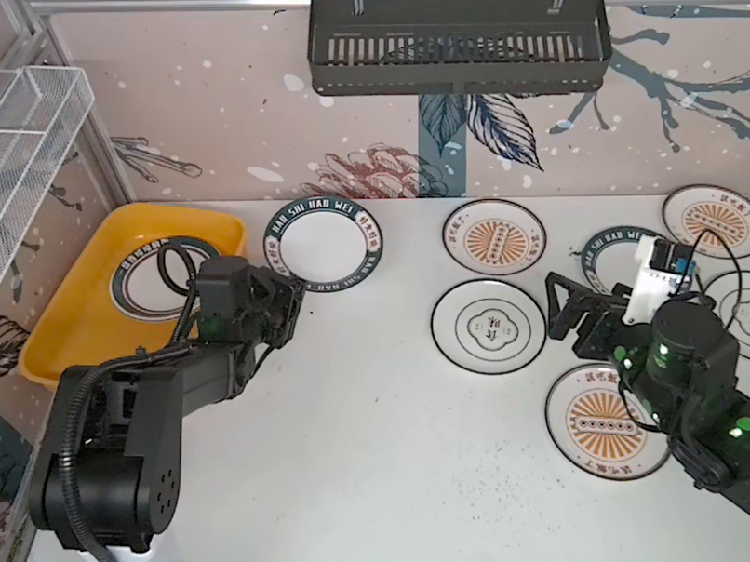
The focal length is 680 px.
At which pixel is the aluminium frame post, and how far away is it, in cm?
(62, 52), 101.2 cm
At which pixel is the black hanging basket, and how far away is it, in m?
(405, 50), 1.072 m
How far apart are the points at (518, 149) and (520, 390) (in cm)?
43.9
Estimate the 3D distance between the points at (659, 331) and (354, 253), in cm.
54.5
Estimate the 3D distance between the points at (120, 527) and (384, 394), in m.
0.52
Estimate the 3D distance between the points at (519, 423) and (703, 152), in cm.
60.2
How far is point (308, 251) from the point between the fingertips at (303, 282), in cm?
5.9
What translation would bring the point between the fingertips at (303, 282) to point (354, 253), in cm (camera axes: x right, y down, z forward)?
7.0, -4.3, 3.6
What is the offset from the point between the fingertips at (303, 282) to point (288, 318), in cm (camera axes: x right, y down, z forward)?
-0.5, 4.6, -9.0
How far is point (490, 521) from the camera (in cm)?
87.0
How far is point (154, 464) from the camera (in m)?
0.50
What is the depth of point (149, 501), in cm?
49.4
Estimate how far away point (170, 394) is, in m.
0.60
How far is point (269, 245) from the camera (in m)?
1.01
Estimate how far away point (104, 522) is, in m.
0.49
